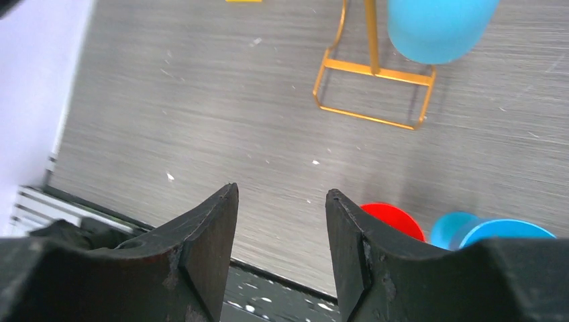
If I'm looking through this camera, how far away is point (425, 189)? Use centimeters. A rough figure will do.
41 cm.
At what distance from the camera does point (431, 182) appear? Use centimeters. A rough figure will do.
41 cm.
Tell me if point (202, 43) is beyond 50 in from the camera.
No.
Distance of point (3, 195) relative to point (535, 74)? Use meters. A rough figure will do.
1.02 m.
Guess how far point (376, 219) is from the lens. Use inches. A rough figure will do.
4 in.
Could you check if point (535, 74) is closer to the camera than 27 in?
Yes.
